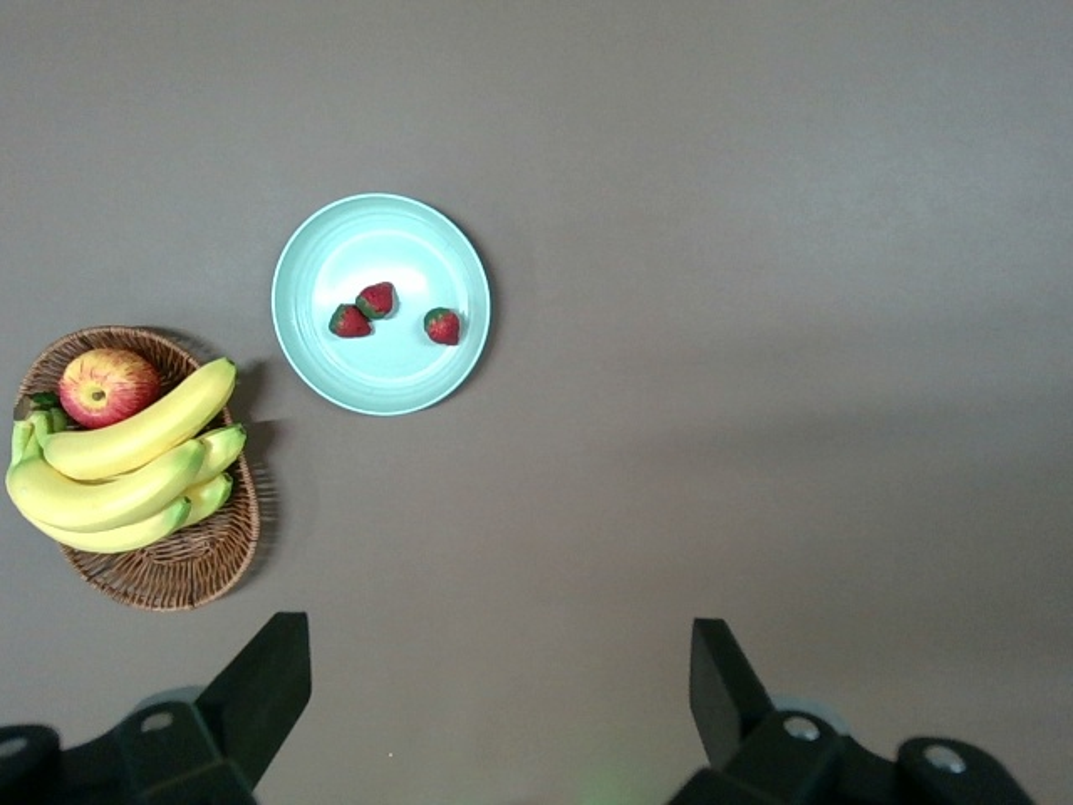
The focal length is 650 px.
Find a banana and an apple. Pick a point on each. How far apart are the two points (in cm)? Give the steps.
Banana: at (109, 451), depth ≈ 54.3 cm
Apple: at (106, 384), depth ≈ 55.2 cm
Offset across the image ≈ 5.8 cm
Depth offset = 55.2 - 54.3 = 0.9 cm
Total distance = sqrt(offset across the image^2 + depth offset^2) = sqrt(5.8^2 + 0.9^2) = 5.9 cm
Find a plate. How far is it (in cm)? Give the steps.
Location: (371, 238)
Edges: (381, 193), (381, 415)
Span in pixels = 415 - 193 = 222 px
Physical span ≈ 19.9 cm
Depth = focal length * physical span / span in pixels = 650 * 19.9 / 222 = 58.3 cm
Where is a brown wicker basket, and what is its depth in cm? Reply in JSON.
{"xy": [185, 571], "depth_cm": 64.2}
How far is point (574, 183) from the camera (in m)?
0.59
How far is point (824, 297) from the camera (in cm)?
60.6
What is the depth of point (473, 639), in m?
0.67
